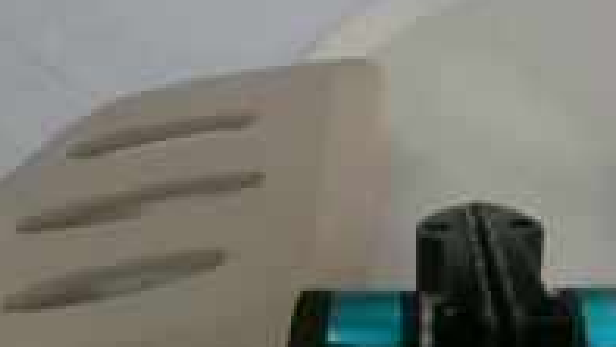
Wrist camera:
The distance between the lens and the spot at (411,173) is 6.4 in.
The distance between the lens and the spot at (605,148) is 6.4 in.
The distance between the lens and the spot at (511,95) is 7.0 in.
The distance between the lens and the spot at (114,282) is 5.4 in.
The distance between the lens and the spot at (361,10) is 8.1 in.
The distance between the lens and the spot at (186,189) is 5.4 in.
